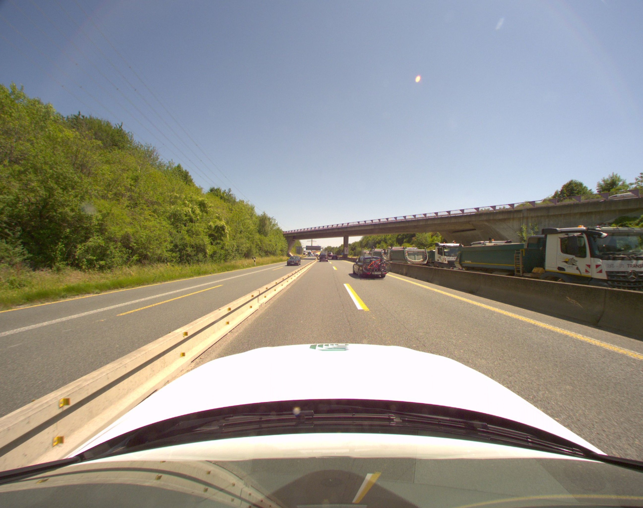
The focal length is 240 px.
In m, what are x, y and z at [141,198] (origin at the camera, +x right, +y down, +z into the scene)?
(-16.81, -4.89, 21.88)

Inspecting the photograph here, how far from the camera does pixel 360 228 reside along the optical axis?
6358 cm

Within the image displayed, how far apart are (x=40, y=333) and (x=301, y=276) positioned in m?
12.5

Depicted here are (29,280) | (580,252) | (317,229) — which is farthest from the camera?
(317,229)

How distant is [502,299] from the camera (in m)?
7.73

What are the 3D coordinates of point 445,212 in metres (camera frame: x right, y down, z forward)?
(22.48, -7.44, 45.10)

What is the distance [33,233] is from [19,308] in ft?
19.8

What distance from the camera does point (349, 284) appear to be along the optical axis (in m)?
11.9

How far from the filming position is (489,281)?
8599 millimetres

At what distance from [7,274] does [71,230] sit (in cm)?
406

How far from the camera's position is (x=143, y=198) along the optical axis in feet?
70.5

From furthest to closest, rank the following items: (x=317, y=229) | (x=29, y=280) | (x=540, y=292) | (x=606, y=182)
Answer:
1. (x=317, y=229)
2. (x=606, y=182)
3. (x=29, y=280)
4. (x=540, y=292)

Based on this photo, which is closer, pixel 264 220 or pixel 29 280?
pixel 29 280

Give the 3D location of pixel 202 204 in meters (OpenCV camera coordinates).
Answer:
(-14.31, -5.54, 27.94)

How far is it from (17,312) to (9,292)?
145 inches

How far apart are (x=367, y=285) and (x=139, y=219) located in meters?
18.5

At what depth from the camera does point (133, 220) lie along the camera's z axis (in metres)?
18.0

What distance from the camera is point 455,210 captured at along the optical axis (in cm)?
4375

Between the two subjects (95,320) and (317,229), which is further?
(317,229)

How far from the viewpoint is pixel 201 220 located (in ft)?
81.9

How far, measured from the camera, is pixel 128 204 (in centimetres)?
1861

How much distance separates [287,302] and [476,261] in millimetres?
12774

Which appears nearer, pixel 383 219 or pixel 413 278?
pixel 413 278
